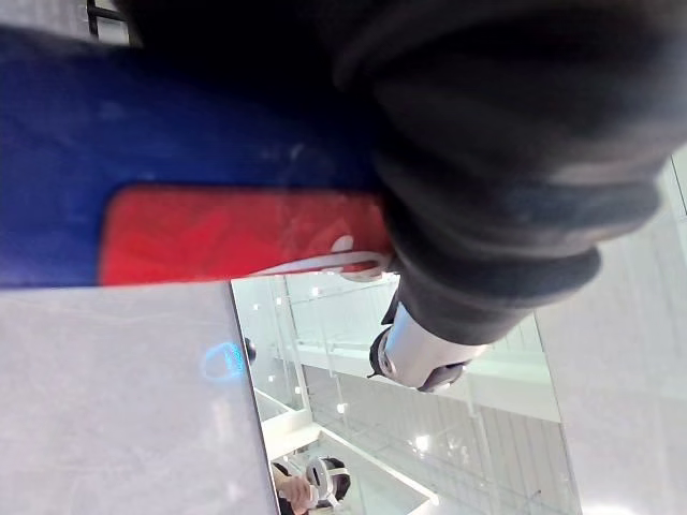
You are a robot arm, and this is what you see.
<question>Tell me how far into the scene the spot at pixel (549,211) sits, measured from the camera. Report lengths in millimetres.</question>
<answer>82</answer>
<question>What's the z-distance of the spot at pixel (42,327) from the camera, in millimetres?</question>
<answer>278</answer>
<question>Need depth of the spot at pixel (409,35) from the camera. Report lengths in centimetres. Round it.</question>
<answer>6</answer>
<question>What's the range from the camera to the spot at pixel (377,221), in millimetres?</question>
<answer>106</answer>
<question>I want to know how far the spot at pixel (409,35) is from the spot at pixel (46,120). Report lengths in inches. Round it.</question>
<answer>3</answer>
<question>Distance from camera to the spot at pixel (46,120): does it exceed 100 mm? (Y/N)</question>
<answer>N</answer>
